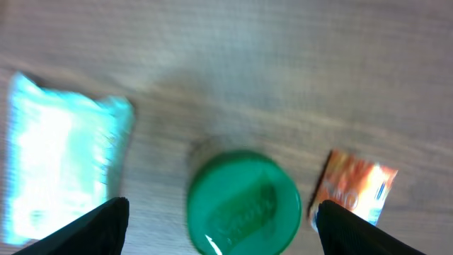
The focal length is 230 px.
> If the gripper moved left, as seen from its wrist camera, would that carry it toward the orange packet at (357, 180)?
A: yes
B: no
B
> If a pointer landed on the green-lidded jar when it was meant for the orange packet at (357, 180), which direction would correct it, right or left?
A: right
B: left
A
